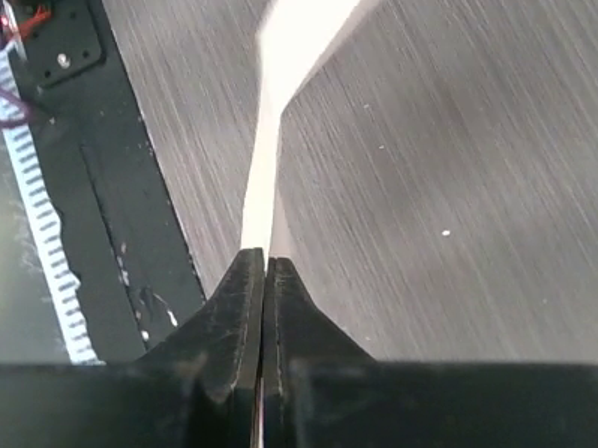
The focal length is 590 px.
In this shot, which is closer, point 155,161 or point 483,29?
point 483,29

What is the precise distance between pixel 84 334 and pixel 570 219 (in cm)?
38.5

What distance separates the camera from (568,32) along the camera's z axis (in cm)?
43.1

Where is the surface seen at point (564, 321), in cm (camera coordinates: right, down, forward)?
(18.4, 6.7, 41.7)

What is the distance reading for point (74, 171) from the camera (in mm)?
494

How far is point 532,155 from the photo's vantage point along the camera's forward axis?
0.430 meters

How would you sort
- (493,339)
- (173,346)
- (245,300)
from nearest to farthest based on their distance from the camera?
(173,346)
(245,300)
(493,339)

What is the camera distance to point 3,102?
51.4cm

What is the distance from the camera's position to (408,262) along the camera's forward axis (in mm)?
440

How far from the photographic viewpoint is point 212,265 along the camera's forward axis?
1.536 feet

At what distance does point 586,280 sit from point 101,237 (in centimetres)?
37.3

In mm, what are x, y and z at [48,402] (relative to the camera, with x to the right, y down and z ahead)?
(-14, 10, 33)

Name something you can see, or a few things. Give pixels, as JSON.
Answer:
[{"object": "letter", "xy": [310, 18]}]

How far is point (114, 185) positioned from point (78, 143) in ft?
0.169

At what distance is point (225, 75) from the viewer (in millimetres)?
479

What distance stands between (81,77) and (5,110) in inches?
3.15

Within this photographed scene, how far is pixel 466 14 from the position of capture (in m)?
0.446

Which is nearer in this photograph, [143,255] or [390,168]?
[390,168]
